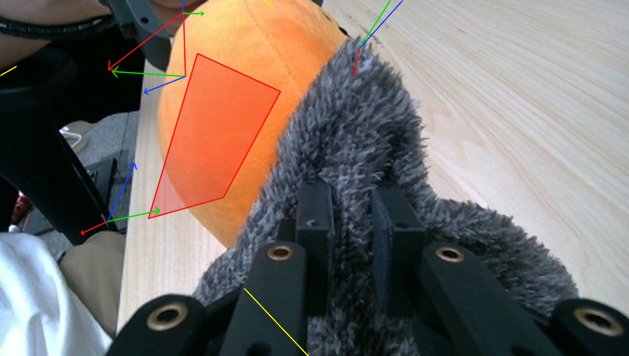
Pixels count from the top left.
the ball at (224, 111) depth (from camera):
0.104 m
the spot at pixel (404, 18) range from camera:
0.374 m
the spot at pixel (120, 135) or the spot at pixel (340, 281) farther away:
The spot at pixel (120, 135)
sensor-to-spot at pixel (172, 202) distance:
0.240 m
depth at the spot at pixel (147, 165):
0.274 m
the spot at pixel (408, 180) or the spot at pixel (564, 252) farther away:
The spot at pixel (564, 252)
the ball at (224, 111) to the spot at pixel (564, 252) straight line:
0.184 m
